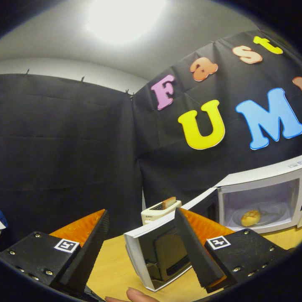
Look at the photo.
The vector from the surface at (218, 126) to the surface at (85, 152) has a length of 87.6 centimeters.
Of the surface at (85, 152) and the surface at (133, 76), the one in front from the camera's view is the surface at (85, 152).
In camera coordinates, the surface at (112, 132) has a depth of 106.7 centimeters.
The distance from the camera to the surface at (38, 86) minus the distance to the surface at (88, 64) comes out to -68.6 centimeters.
